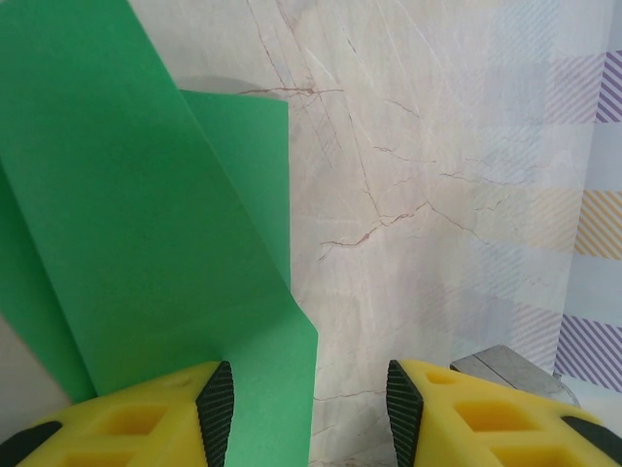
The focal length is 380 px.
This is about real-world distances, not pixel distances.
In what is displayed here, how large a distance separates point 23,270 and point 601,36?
20.74 inches

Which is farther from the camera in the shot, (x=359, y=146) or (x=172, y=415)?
(x=359, y=146)

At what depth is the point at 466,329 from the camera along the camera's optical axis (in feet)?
0.739

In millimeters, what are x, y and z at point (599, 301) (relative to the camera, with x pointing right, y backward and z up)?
(395, -507, -89)

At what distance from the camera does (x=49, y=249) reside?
65mm

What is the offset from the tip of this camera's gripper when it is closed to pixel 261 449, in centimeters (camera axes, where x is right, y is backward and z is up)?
(-1.3, -1.8, -2.8)

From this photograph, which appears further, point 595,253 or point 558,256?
point 595,253

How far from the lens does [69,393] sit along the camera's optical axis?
2.81 inches

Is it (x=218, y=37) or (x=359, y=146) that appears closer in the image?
(x=218, y=37)

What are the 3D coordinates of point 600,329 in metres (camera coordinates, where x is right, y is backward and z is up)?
(0.398, -0.510, -0.128)

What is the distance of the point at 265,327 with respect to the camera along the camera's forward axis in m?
0.104

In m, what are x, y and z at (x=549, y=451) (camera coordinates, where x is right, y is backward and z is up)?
(0.036, -0.056, -0.032)

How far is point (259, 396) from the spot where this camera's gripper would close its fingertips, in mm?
22

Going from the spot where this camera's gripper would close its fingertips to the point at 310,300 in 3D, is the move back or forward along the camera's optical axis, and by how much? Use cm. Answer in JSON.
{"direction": "forward", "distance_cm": 2.6}

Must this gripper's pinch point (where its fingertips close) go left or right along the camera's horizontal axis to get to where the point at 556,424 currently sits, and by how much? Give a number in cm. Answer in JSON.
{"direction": "right", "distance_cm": 3.9}

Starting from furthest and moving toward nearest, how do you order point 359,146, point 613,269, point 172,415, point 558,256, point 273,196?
point 613,269, point 558,256, point 359,146, point 273,196, point 172,415

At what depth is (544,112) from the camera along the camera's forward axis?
0.279 metres

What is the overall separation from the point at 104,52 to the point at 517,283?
1.028 feet

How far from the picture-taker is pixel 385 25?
0.410 ft

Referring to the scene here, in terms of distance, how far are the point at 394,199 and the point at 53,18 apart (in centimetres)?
11.4

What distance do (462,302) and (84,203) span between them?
0.198m

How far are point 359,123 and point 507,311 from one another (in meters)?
0.233

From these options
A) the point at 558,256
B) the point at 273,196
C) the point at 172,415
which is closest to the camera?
the point at 172,415

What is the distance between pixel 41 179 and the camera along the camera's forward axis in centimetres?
6.3

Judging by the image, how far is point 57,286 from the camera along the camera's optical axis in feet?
0.219

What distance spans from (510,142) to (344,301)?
0.567ft

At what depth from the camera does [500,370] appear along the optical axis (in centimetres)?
13.5
